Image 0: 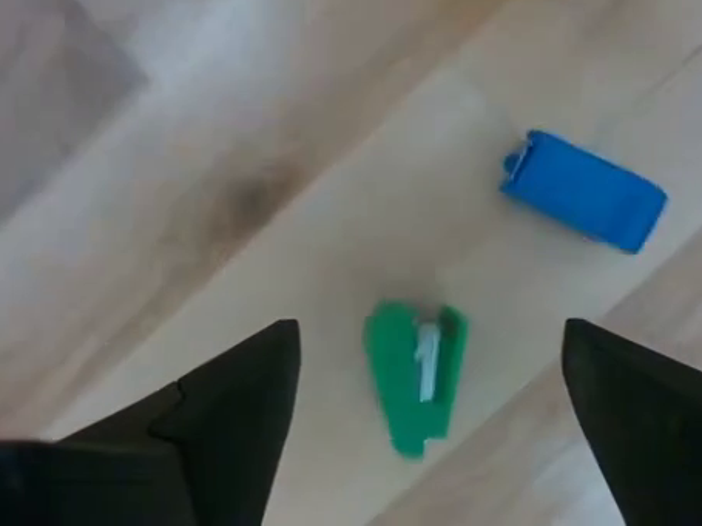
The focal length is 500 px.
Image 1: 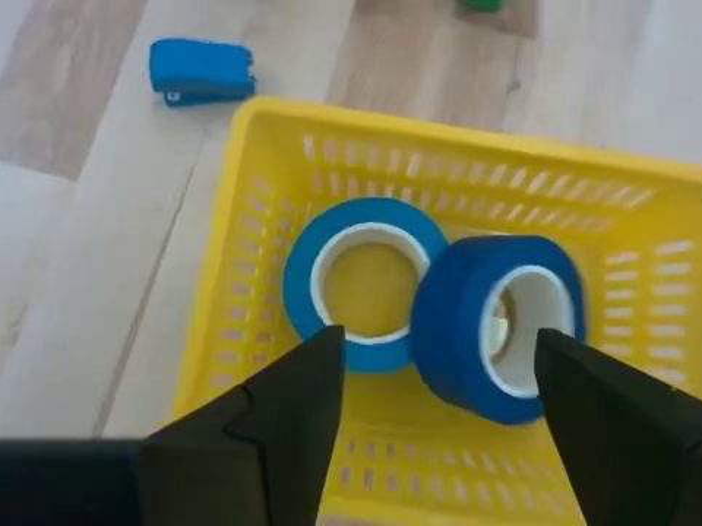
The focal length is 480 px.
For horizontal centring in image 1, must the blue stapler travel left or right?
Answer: right
